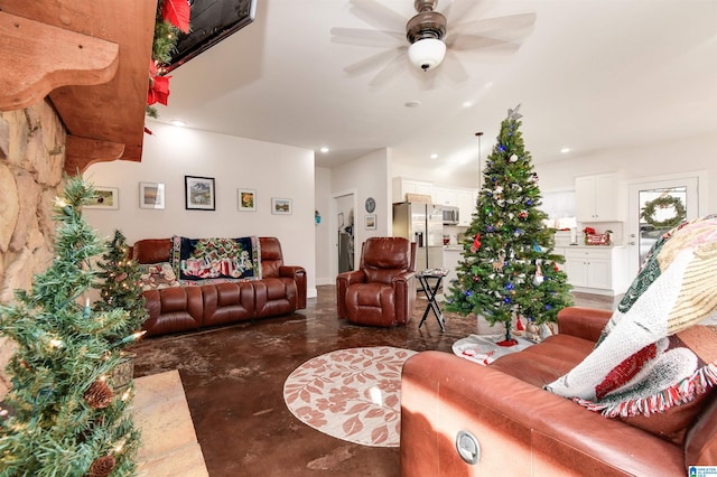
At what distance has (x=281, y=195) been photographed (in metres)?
5.05

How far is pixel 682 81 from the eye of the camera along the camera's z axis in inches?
120

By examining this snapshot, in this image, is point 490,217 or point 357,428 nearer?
point 357,428

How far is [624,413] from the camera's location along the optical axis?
653 mm

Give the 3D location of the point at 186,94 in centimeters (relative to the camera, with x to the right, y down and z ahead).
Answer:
(-186, -156, 327)

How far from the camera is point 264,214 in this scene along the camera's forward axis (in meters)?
4.91

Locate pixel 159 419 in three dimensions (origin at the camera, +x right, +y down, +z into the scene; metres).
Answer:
(-0.79, 0.72, 1.21)

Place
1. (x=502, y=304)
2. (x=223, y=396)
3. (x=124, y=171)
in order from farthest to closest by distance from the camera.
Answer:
(x=124, y=171), (x=502, y=304), (x=223, y=396)

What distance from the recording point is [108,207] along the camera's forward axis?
12.3ft

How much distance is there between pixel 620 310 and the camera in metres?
0.84

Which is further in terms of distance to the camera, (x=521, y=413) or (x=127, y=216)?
(x=127, y=216)

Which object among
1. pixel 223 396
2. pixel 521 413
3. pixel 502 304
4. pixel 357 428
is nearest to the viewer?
pixel 521 413

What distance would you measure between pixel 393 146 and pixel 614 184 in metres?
4.03

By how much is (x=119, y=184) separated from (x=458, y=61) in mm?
4172

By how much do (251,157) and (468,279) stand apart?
3764 millimetres

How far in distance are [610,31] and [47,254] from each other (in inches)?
141

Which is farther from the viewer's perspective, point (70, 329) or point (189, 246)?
point (189, 246)

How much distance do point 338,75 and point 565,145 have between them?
4.42 metres

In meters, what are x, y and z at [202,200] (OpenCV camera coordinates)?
(-2.27, -0.55, 4.39)

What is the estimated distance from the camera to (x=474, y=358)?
97.8 inches

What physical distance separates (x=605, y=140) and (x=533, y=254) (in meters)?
3.93

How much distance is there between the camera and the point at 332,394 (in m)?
1.98

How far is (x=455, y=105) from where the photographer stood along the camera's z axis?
141 inches
